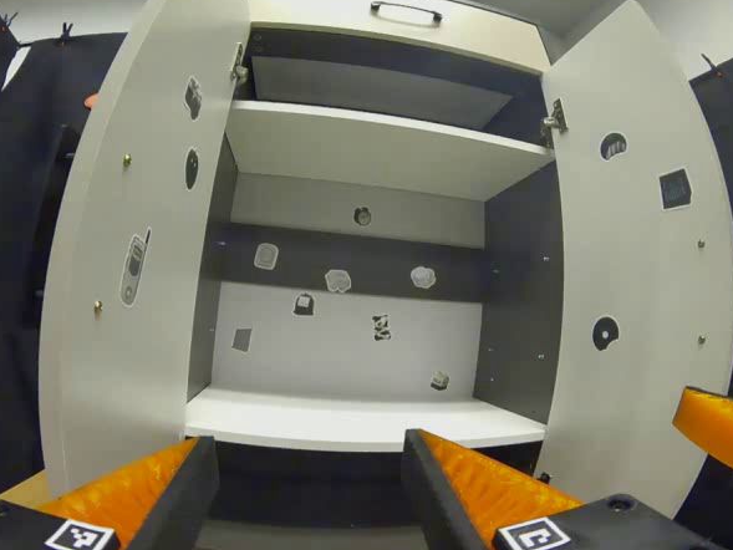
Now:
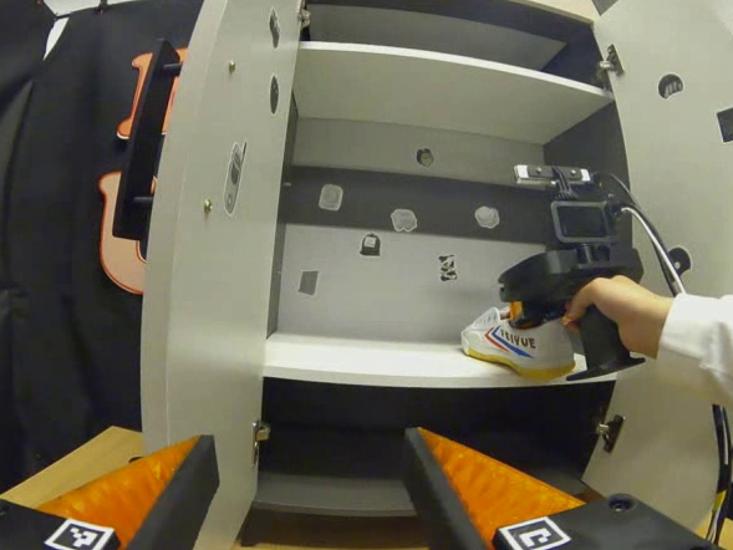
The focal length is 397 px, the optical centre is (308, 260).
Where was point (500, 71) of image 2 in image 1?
[438, 133]
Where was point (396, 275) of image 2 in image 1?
[329, 334]
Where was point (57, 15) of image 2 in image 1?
[20, 43]
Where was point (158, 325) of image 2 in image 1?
[53, 420]
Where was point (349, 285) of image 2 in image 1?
[281, 343]
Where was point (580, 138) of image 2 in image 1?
[521, 197]
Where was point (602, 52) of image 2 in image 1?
[548, 107]
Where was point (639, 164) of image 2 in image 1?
[574, 230]
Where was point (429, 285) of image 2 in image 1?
[362, 344]
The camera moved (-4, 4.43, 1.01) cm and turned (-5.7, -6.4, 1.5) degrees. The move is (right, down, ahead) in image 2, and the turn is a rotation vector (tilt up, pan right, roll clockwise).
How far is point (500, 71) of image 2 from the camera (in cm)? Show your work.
Same point in image 1: (438, 133)
Lens distortion: too large to triangulate
Estimated depth ≈ 44.9 cm
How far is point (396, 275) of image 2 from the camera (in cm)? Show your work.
Same point in image 1: (329, 334)
Lens distortion: too large to triangulate
Estimated depth ≈ 70.8 cm
